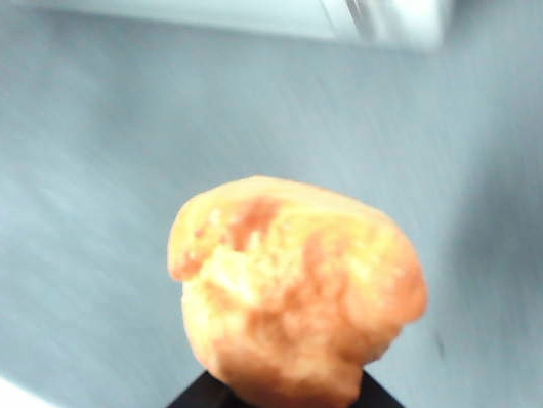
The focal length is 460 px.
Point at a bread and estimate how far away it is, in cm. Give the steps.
Location: (293, 291)
Edges: (184, 206), (378, 357)
Span in the image = sqrt((378 - 184)^2 + (357 - 206)^2) = 246 px
Actual span ≈ 4.6 cm
Distance from the camera = focal length * actual span / span in the image = 460 * 4.6 / 246 = 8.6 cm
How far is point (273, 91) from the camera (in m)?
0.336
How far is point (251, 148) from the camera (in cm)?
33.5
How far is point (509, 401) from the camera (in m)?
0.250
